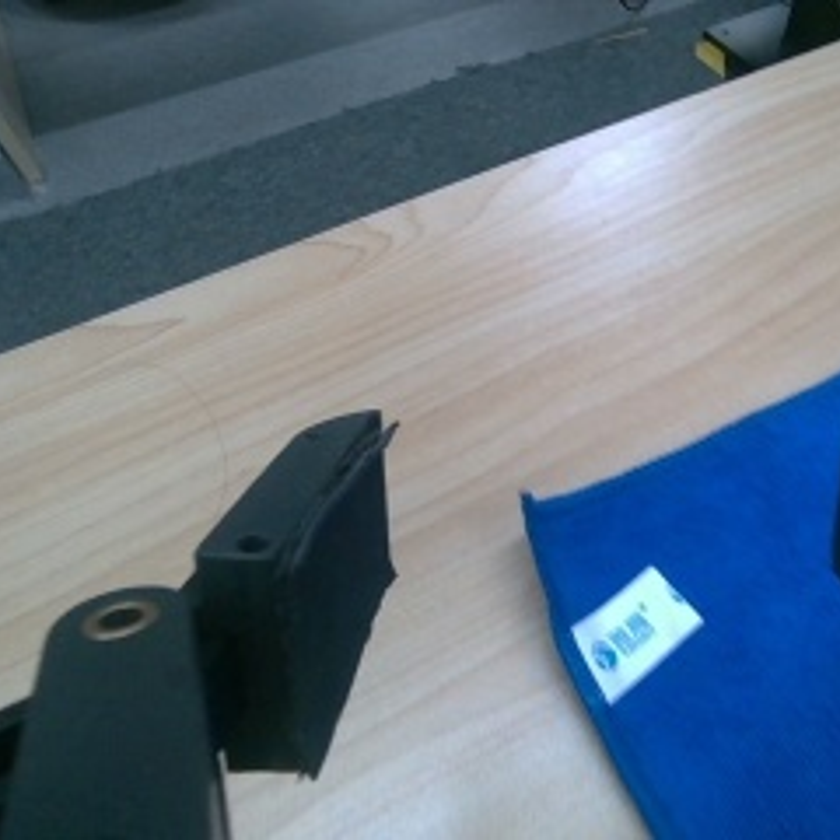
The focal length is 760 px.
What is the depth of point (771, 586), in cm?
21.3
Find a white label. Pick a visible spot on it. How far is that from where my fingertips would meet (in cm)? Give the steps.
Where the fingertips would meet: pixel (602, 463), depth ≈ 11.2 cm
White label: pixel (638, 628), depth ≈ 20.5 cm
Ahead = object depth - fingertip depth = 20.5 - 11.2 = 9.3 cm
Right of the fingertips ≈ 1.9 cm
Down from the fingertips ≈ 5.0 cm
Total distance = √(ahead² + right² + down²) = √(9.3² + 1.9² + 5.0²) = 10.7 cm
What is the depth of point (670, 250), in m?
0.290
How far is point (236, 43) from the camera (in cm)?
141.2
